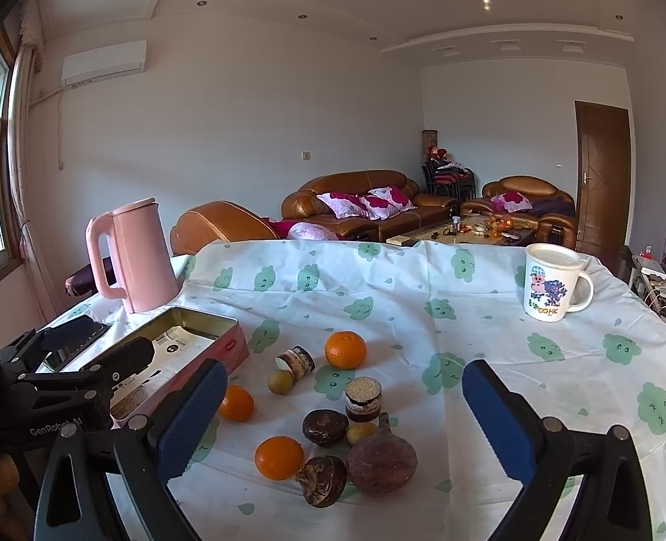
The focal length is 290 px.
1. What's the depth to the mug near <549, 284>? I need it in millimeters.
313mm
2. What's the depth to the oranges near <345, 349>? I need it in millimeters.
300mm
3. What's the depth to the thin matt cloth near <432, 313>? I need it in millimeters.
399mm
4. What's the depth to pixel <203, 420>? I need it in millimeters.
81mm
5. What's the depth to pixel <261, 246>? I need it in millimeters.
601mm
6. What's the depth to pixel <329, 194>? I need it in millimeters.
2764mm
